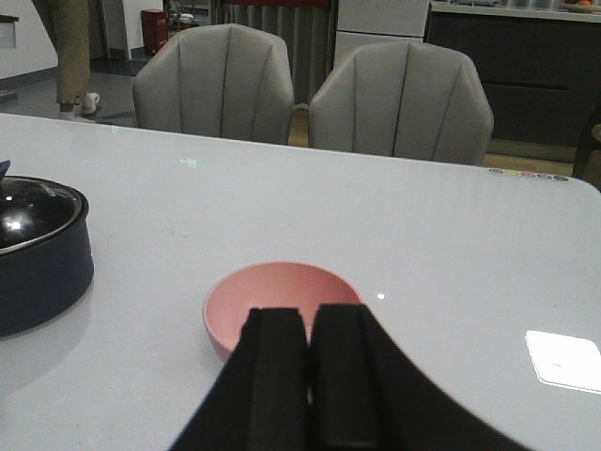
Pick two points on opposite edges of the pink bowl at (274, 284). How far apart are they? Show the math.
Physical size ~ 13.3 cm
Opposite edges: (205, 321), (347, 282)
Size in the image = sqrt((347 - 205)**2 + (321 - 282)**2) = 147 px
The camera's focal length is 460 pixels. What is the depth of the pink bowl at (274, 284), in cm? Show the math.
Distance = focal length * physical size / size in the image = 460 * 13.3 / 147 = 41.6 cm
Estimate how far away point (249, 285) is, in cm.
44.3
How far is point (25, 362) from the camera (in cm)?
39.9
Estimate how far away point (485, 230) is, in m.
0.662
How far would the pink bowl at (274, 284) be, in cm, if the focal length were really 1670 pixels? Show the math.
Distance = focal length * physical size / size in the image = 1670 * 13.3 / 147 = 151.1 cm
